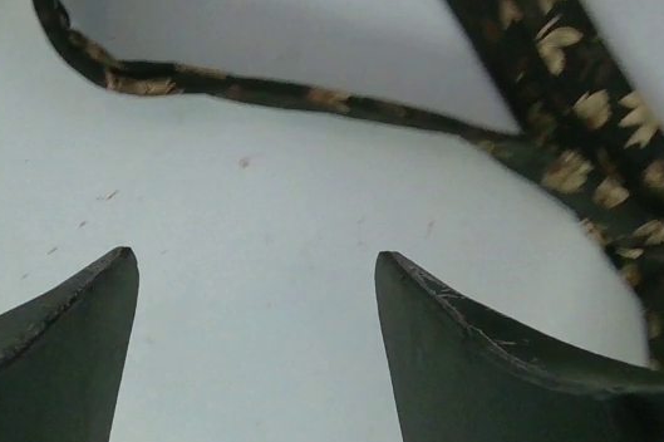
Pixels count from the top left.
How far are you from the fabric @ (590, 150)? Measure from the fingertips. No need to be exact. Approximately 0.23 m.
